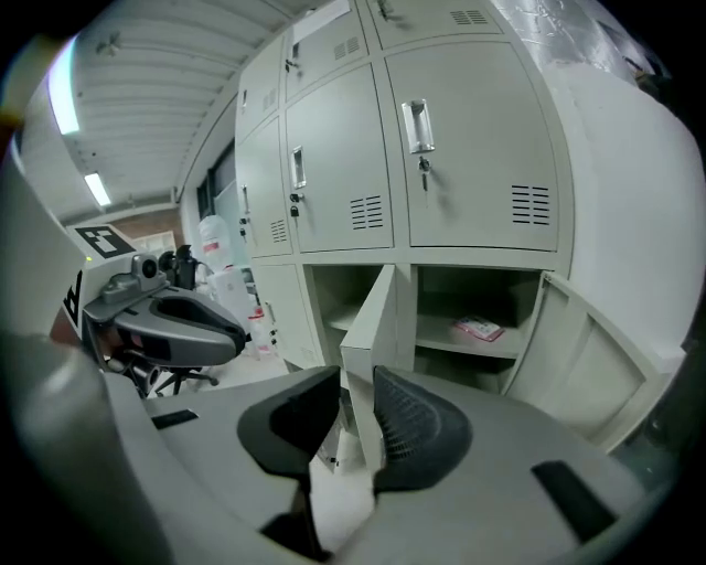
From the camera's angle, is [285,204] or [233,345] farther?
[285,204]

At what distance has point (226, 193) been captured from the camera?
2.086 m

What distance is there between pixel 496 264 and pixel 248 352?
193.3 cm

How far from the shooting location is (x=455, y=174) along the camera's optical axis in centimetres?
22.9

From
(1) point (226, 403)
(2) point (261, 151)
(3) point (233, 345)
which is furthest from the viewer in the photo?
(2) point (261, 151)

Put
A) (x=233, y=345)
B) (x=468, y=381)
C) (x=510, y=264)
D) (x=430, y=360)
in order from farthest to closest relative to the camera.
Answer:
(x=430, y=360), (x=468, y=381), (x=510, y=264), (x=233, y=345)

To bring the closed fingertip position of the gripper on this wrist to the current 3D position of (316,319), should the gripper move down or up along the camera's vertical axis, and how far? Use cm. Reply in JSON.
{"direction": "down", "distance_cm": 6.1}

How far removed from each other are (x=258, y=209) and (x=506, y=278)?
94.2 centimetres

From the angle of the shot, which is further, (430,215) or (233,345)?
(430,215)

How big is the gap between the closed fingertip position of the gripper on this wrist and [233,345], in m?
0.089

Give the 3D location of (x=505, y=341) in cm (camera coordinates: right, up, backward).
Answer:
(40.7, -15.4, -34.8)

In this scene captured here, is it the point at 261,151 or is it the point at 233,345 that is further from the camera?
the point at 261,151

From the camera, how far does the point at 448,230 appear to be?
265mm

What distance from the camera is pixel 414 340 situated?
0.371m

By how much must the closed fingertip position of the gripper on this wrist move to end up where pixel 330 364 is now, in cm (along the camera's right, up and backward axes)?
(-8.9, -25.7, -50.2)

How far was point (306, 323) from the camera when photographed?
0.557 m

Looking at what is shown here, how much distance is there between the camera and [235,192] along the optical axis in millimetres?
1940

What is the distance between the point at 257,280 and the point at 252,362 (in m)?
1.276

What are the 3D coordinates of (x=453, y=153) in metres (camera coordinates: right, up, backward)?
(0.167, 0.222, -0.216)

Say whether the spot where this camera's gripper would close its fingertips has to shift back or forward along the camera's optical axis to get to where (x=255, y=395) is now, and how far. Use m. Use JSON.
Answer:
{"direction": "back", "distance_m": 0.049}

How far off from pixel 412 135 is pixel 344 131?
0.489 feet

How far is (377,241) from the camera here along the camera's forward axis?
336mm

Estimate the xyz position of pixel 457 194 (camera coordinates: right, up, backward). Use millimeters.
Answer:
(173, 153, -238)

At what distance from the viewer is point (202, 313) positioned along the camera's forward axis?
0.128m

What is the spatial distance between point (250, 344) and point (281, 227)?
143.8 centimetres

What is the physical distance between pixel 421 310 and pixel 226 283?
1.682 m

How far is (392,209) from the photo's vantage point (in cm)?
30.1
